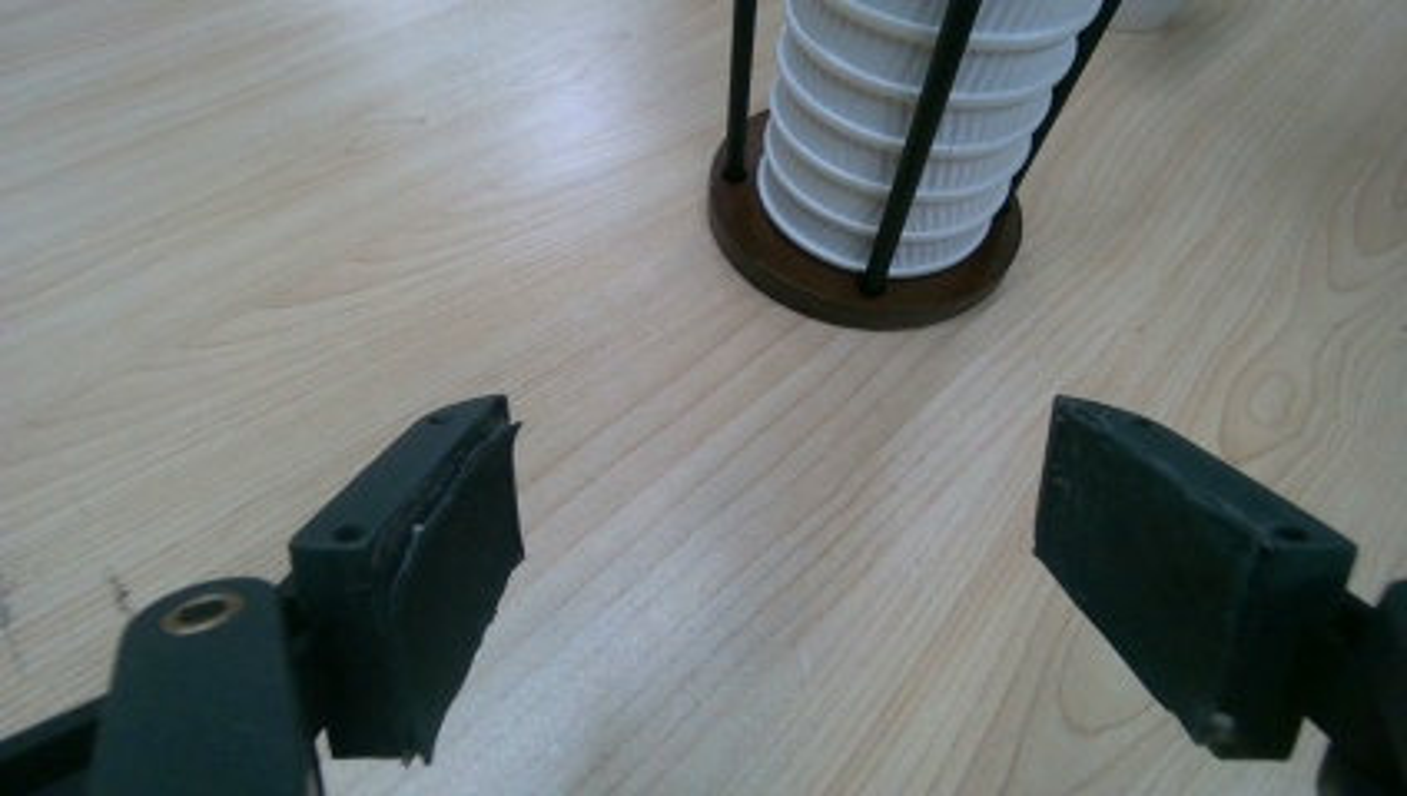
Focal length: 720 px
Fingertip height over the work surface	7.5 centimetres
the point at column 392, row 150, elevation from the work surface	0.0 centimetres
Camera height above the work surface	17.3 centimetres
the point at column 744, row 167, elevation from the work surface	1.6 centimetres
